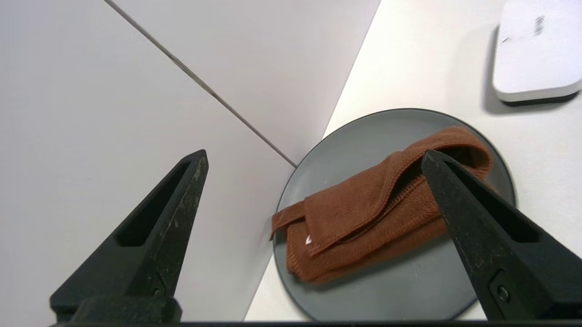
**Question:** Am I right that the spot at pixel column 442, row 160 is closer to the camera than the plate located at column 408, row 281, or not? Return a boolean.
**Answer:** true

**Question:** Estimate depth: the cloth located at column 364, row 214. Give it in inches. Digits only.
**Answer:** 10.0

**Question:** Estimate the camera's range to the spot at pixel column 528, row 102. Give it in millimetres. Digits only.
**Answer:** 261

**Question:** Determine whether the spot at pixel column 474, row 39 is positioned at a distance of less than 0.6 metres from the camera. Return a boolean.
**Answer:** true

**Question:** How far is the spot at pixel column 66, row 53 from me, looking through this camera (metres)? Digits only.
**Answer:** 0.204

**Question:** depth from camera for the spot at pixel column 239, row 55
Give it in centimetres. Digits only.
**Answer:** 30.2

